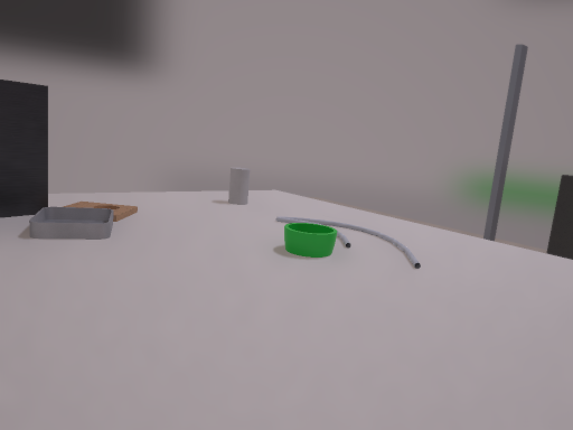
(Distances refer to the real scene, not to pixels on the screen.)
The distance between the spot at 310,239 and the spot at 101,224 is 0.208 metres.
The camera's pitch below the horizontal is 10 degrees.
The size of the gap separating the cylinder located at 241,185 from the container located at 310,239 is 0.254 metres.
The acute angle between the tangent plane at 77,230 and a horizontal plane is 90 degrees.
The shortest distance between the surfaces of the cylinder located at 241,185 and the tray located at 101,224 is 0.241 metres.
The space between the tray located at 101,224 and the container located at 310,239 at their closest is 0.177 metres.
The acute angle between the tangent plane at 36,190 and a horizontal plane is 90 degrees.
